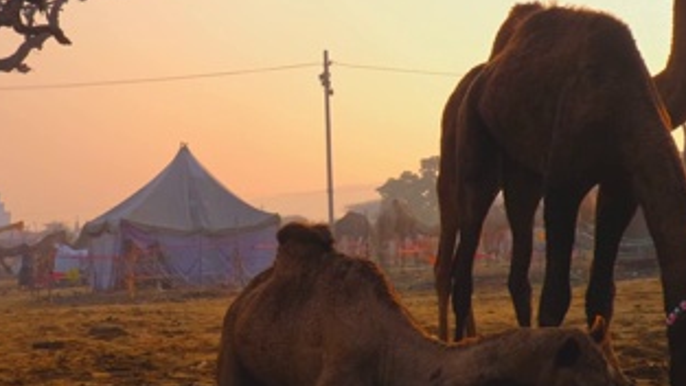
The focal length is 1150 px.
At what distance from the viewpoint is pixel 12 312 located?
23.1 m

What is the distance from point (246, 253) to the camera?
3603 cm

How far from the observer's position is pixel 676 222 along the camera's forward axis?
6268mm

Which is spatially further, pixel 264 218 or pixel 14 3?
pixel 264 218

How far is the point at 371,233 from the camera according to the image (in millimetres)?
48905

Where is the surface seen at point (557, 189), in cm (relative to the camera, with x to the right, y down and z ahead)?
(132, -2, 727)

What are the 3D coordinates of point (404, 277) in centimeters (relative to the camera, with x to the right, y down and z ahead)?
(192, 268, 3713)

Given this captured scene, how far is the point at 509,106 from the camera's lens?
8.06 m

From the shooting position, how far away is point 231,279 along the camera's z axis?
3517 cm

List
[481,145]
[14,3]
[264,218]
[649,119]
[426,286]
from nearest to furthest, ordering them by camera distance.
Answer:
[649,119] < [481,145] < [14,3] < [426,286] < [264,218]

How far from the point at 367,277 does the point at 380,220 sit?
37.5 m

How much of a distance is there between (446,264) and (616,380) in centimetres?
479

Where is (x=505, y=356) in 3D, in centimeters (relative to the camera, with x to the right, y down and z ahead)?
(81, 82, 595)

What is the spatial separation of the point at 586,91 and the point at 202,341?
747cm

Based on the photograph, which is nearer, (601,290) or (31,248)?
(601,290)

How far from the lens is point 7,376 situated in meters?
10.3

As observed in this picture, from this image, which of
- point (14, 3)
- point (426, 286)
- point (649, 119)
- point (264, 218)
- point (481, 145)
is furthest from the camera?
point (264, 218)

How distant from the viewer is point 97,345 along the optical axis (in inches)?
514

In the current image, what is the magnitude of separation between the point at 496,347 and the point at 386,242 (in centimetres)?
3967

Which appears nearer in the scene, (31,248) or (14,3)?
(14,3)

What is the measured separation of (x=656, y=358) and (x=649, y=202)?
3901 mm

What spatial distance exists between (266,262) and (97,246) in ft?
19.2

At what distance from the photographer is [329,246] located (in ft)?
25.5
